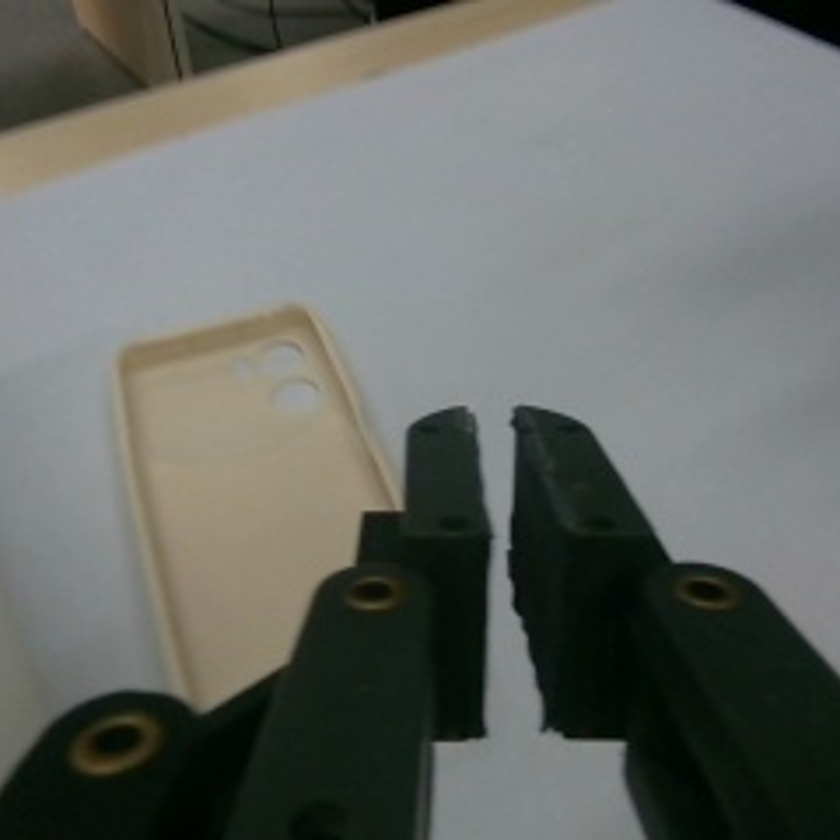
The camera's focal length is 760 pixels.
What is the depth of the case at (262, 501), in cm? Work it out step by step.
Actual size ≈ 8.3 cm
Edge pixels: (138, 533), (386, 471)
Apparent size = √((386 - 138)² + (533 - 471)²) = 256 px
Depth = focal length · actual size / apparent size = 760 · 8.3 / 256 = 24.6 cm
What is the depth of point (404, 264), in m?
0.342
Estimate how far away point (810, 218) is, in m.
0.378
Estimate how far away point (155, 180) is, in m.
0.378
